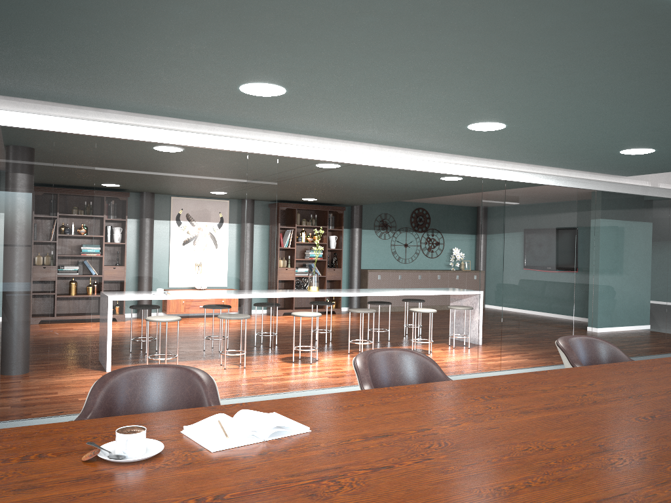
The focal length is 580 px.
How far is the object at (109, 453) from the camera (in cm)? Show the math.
Edges: (86, 443), (125, 458)
Actual span ≈ 9.4 cm
Apparent span = √((125 − 86)² + (458 − 443)²) = 42 px
Depth = focal length × actual span ÷ apparent span = 580 × 9.4 ÷ 42 = 129.8 cm
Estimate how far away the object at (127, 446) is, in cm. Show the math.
Edges: (97, 454), (164, 446)
Actual span ≈ 15.4 cm
Apparent span = √((164 − 97)² + (454 − 446)²) = 67 px
Depth = focal length × actual span ÷ apparent span = 580 × 15.4 ÷ 67 = 133.3 cm
